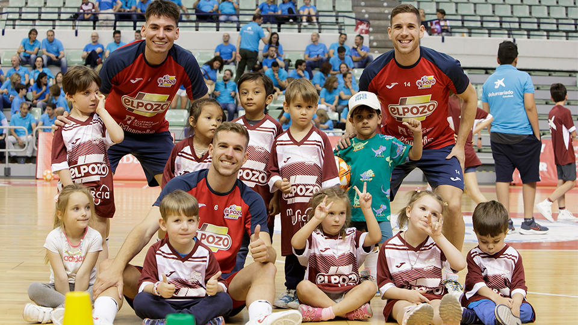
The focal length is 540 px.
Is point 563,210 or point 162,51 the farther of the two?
point 563,210

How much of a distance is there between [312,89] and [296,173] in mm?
604

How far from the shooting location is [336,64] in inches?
572

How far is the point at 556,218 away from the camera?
7914 millimetres

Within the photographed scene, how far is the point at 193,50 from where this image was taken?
15.5 meters

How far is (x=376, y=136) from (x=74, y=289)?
2.27m

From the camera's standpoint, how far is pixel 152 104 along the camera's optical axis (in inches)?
172

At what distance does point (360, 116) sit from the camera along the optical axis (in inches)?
155

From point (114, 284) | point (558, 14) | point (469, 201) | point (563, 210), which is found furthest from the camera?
point (558, 14)

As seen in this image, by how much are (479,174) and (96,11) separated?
11590mm

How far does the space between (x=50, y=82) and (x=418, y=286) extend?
13072 mm

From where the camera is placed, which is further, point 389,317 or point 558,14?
point 558,14

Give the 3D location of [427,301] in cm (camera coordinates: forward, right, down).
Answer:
(314, 80, 81)

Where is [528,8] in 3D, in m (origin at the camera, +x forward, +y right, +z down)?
(18.25, 8.09, -5.20)

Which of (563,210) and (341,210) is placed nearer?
(341,210)

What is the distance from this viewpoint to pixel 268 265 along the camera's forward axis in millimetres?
3061

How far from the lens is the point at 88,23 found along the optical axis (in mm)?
16250

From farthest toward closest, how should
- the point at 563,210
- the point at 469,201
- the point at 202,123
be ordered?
the point at 469,201 → the point at 563,210 → the point at 202,123

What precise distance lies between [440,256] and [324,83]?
11.0m

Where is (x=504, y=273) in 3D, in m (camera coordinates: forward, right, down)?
(3.41, 1.36, 0.70)

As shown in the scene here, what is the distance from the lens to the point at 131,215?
7.45 m

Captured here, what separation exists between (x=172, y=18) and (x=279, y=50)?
35.2 ft

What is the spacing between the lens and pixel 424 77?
4059 mm
